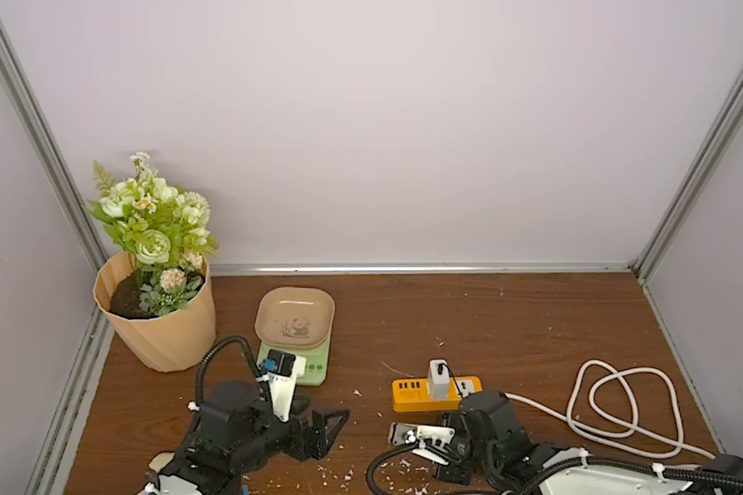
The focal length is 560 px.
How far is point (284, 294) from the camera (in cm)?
110.2
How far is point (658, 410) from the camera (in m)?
1.01
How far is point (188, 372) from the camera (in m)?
1.08
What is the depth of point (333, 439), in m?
0.78
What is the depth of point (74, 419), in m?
1.04
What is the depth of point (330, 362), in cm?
106.9
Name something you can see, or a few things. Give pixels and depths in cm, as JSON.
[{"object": "beige panda bowl", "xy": [287, 317], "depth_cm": 110.3}, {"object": "green white artificial flowers", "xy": [163, 232], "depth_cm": 91.8}, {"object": "beige flower pot", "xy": [165, 312], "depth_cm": 92.1}]
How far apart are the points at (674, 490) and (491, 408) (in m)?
0.24
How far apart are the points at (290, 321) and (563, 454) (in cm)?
59.1
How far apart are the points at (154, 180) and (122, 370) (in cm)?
37.2
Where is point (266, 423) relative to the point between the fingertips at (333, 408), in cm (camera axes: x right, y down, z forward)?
-8.8, 0.5, -9.2
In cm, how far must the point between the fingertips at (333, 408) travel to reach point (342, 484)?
15.6
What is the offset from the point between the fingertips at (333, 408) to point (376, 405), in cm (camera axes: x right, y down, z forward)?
7.4, 2.1, 16.9
